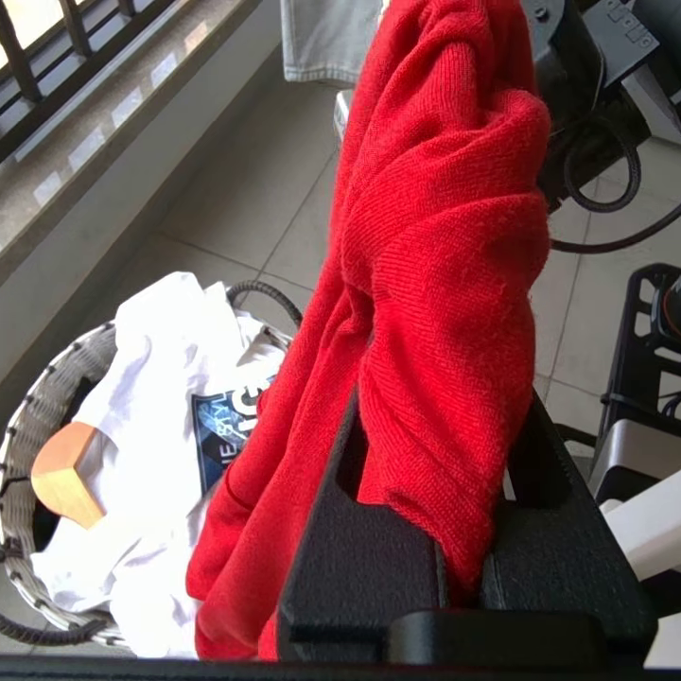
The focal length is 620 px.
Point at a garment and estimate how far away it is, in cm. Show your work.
Position in the image: (171, 405)
Endpoints: (110, 613), (208, 287)
Span in the image = sqrt((208 - 110)^2 + (613 - 287)^2) = 340 px
True span: about 37.3 cm
Distance from the camera = focal length * true span / span in the image = 620 * 37.3 / 340 = 68.0 cm
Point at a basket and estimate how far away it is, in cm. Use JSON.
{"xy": [82, 362], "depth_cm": 73.6}
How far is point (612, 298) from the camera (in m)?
1.304
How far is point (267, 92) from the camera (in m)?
1.516
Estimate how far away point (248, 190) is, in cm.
133.6
